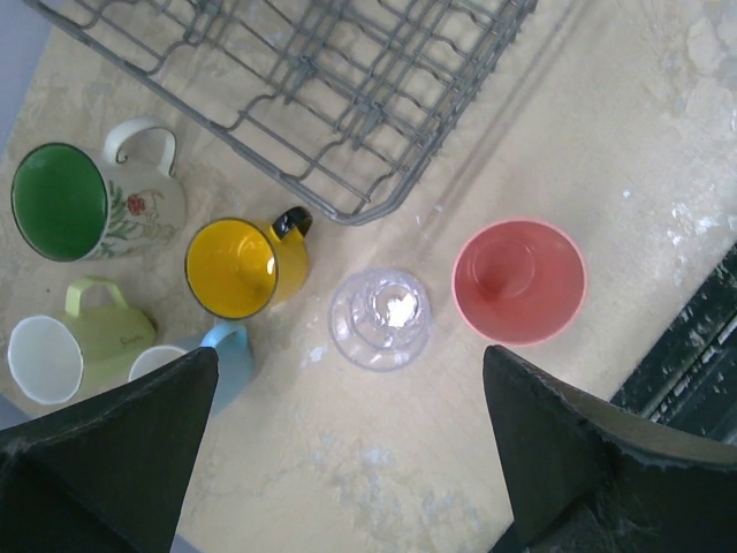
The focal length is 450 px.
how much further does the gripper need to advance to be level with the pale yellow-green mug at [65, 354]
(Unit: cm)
approx. 14.4 cm
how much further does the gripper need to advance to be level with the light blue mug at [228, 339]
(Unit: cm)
approx. 16.4 cm
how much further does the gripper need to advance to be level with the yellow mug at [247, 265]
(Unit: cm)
approx. 24.5 cm
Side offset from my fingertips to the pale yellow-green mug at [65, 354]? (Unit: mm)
left by 274 mm
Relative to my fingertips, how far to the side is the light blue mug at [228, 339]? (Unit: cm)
left by 12.9 cm
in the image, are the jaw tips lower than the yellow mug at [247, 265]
yes
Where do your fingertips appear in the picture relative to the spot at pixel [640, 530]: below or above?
above
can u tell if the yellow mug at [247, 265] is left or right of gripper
left
